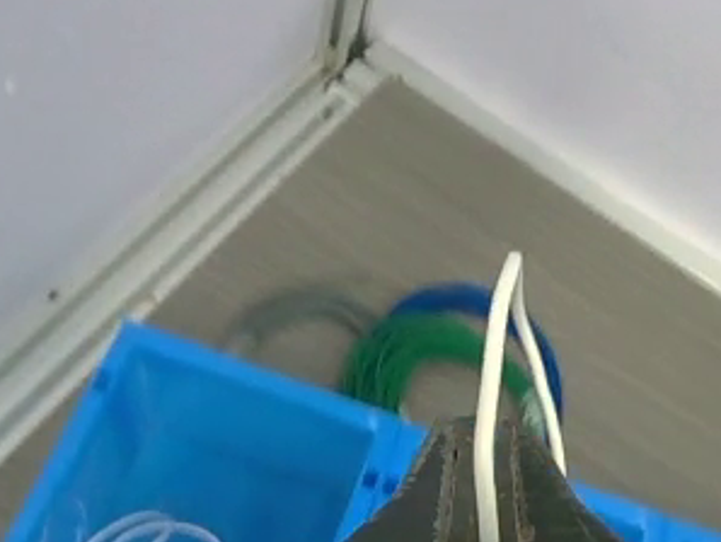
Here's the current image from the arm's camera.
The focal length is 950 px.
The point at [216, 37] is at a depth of 656 millimetres.
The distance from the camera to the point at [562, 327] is 669 millimetres.
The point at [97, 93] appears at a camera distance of 578 millimetres.
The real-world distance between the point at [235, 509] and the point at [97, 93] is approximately 253 millimetres.
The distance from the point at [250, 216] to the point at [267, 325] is 87 millimetres.
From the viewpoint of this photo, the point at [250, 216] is 683 millimetres away.
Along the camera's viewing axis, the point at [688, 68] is 635 millimetres out.
